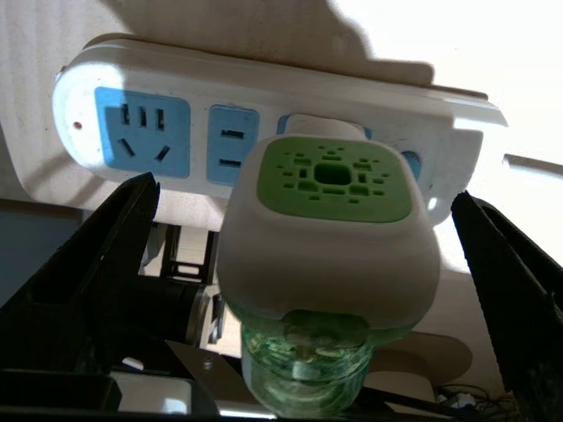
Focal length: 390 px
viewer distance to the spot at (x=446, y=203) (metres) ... 0.157
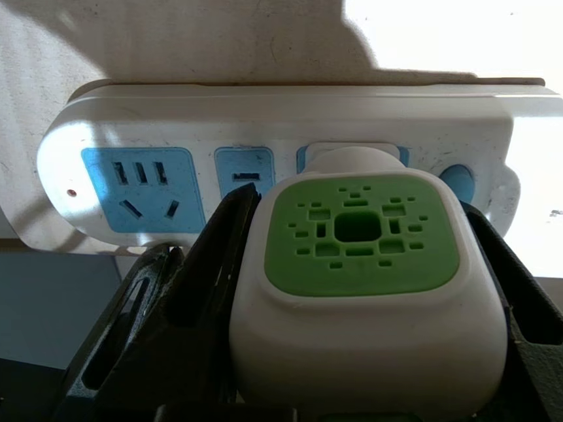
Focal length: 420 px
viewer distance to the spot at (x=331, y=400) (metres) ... 0.068
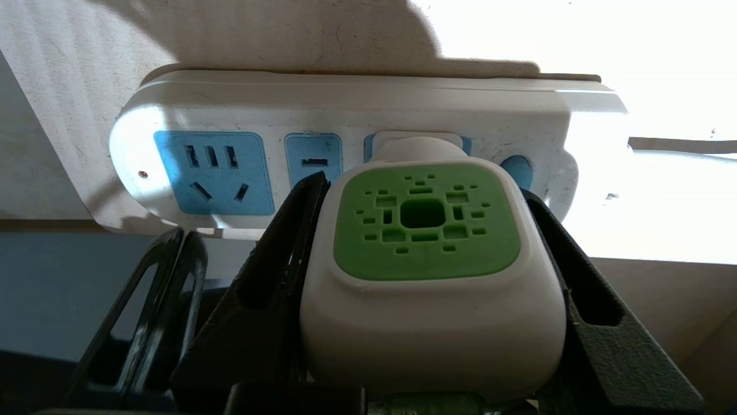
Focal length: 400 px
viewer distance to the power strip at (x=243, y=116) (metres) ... 0.123
